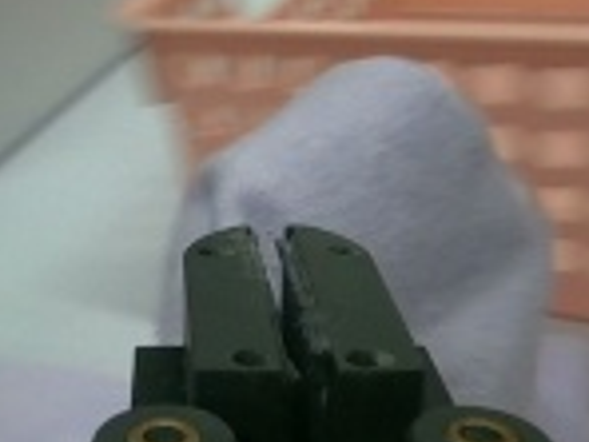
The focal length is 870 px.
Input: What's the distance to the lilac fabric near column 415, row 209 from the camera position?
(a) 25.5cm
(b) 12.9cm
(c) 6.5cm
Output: b
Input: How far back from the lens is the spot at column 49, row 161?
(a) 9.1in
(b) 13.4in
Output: b
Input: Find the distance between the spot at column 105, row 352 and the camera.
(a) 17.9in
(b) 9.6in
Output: b
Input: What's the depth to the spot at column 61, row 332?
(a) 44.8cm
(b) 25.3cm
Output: b
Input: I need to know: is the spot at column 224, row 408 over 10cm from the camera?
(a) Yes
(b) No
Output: b
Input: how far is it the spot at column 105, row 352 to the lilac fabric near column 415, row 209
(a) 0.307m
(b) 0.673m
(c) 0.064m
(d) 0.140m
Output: d
